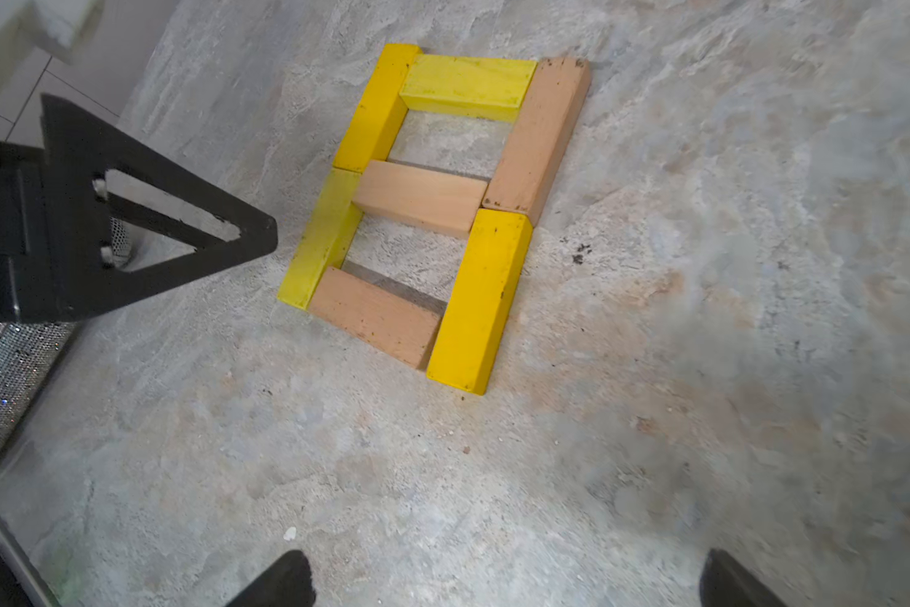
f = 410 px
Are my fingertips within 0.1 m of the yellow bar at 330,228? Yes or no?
no

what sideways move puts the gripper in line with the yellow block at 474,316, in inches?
0.6 left

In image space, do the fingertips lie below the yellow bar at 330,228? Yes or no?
yes

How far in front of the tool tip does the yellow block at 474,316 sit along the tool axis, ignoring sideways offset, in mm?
134

